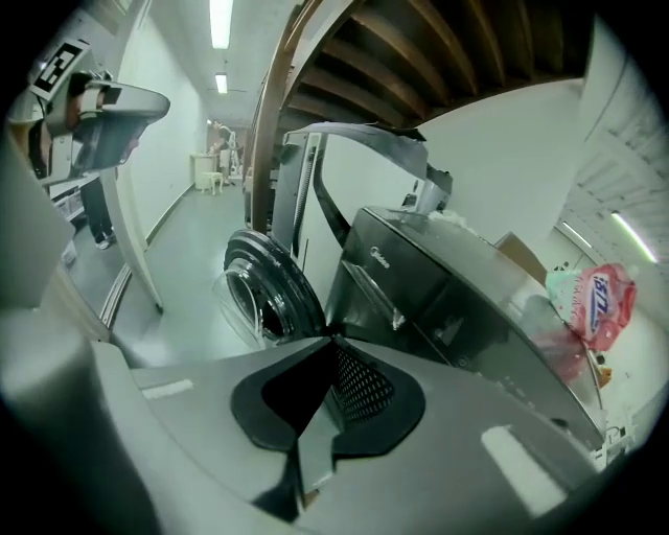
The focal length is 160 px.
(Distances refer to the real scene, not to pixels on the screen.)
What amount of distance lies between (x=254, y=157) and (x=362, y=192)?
1174mm

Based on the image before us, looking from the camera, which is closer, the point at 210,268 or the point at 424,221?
the point at 424,221

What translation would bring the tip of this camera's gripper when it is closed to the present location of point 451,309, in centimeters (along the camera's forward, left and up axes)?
(5.2, -14.3, -0.6)

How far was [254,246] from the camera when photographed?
0.380m

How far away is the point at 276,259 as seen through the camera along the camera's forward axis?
36.7 centimetres

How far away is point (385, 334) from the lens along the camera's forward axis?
251mm

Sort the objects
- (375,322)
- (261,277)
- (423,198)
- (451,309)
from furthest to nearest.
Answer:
(423,198) > (261,277) > (375,322) > (451,309)

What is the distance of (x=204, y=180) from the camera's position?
2.510 m

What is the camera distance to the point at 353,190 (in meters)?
0.495

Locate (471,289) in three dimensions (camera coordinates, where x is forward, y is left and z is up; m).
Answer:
(0.140, -0.148, -0.033)

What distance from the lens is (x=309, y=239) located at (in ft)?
2.170

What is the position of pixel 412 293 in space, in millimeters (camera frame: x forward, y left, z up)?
(202, -104, -45)

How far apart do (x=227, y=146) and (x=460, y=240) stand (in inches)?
171.62

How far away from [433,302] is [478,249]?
0.788 feet

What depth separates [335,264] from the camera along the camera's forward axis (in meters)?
0.622

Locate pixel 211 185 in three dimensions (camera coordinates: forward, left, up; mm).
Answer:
(2619, 2617, 1571)

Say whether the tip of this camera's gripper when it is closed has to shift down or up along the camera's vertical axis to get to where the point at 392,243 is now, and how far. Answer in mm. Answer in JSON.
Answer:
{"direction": "up", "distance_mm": 77}

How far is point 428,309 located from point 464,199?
1473mm

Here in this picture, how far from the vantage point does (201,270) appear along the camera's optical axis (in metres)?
1.064

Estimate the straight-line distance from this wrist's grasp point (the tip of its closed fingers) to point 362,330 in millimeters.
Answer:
226

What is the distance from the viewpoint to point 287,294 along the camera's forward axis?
37.3 centimetres

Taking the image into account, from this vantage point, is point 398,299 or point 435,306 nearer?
point 435,306

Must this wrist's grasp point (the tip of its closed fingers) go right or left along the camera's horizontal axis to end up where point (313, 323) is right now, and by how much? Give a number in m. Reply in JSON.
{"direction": "left", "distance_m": 0.052}

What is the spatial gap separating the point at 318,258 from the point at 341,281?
324 millimetres

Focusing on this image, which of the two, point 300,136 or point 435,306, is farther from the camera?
point 300,136

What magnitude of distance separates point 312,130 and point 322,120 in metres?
1.165

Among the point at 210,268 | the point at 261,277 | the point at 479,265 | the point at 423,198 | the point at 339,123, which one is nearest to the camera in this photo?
the point at 479,265
